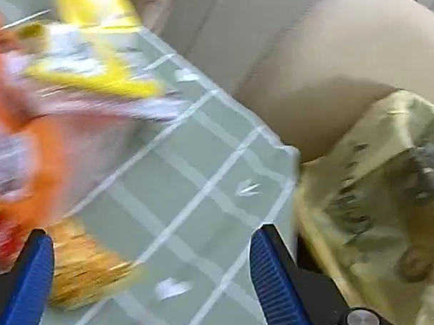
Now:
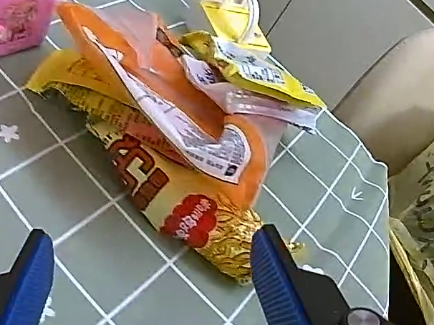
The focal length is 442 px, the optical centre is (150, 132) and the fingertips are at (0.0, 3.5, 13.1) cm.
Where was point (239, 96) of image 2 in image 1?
[53, 94]
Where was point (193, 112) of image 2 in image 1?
[6, 117]
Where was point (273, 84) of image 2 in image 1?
[85, 75]
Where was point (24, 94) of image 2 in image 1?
out of view
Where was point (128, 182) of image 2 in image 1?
out of view
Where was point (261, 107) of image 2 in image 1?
[83, 103]
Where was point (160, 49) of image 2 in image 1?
out of view
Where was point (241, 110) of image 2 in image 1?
[52, 110]
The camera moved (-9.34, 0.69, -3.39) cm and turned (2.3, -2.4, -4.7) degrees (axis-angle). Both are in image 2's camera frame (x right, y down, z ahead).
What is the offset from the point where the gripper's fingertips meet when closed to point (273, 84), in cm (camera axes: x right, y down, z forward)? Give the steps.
Same point in image 1: (85, 75)
Lens distortion: small
Without the rotation = (85, 75) rotated by (-2.3, 2.4, 4.7) degrees = (108, 89)
Shift in x = 108 − 273 = -165 px
Pixels from centre = 108 − 150 = -42 px
Depth = (focal length × move right − pixels from centre × move ahead) ÷ shift = (442 × (-9.34) − (-42) × (-3.39)) ÷ (-165) = (-4128.28 − 142.38) ÷ (-165) = -4270.66 ÷ (-165) = 25.9 cm
Right of the camera ≈ 7.5 cm
Down from the camera ≈ -3.0 cm
From the fingertips = (right, down, depth) − fingertips = (7.5, -3.0, 25.9) − (0.0, 3.5, 13.1) = (7.5, -6.5, 12.8) cm
Is that point where the fingertips would close? no
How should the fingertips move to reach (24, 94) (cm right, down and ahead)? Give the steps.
Same point in image 1: out of view, so can't triangulate
Estimated depth ≈ 27.8 cm
Right of the camera ≈ -8.1 cm
Down from the camera ≈ -2.5 cm
From the fingertips = (right, down, depth) − fingertips = (-8.1, -2.5, 27.8) − (0.0, 3.5, 13.1) = (-8.1, -6.0, 14.7) cm
Is that point where the fingertips would close? no
